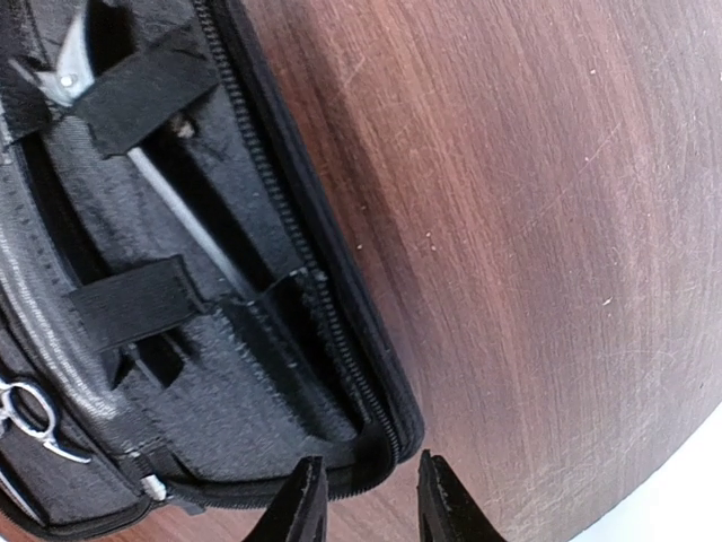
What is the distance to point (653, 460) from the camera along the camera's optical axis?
24.5 centimetres

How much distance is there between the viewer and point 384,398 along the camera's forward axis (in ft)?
0.410

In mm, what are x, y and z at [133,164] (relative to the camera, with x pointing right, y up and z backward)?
(-66, 29, -92)

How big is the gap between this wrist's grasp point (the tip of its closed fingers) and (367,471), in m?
0.049

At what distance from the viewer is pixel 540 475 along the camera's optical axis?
0.632ft

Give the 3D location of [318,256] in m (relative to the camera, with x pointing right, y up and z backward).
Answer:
(-0.014, 0.003, -0.109)

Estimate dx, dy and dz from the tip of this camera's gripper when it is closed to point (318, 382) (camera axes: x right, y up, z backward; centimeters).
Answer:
(-1.8, 1.7, -3.1)

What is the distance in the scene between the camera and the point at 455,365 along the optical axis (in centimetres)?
14.8

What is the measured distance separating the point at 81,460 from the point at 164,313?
3.34 inches

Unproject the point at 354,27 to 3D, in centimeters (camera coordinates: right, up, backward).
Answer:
(-0.4, 7.4, -10.2)

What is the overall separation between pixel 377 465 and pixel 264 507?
5.0 centimetres

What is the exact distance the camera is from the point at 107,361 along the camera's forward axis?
10.3 centimetres

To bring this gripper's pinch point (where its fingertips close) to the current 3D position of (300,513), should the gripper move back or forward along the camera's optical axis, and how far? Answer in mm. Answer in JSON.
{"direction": "back", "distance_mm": 25}

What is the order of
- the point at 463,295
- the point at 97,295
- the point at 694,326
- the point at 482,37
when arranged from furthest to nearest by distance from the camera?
the point at 694,326, the point at 463,295, the point at 482,37, the point at 97,295

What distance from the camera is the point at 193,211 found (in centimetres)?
10.0

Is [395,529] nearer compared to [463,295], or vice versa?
[463,295]

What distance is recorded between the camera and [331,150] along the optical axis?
0.369 ft

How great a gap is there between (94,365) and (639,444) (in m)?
0.342

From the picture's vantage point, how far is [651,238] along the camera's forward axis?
6.27 inches

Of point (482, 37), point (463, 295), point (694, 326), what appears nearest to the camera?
point (482, 37)

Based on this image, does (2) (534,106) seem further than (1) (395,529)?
No

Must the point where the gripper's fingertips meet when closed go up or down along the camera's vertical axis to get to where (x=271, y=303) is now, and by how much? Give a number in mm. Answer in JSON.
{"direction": "up", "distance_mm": 44}

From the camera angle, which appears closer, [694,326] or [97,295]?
[97,295]

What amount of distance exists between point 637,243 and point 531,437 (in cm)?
11.4

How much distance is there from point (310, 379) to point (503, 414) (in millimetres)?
99

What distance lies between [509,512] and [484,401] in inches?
4.32

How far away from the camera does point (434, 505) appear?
0.073m
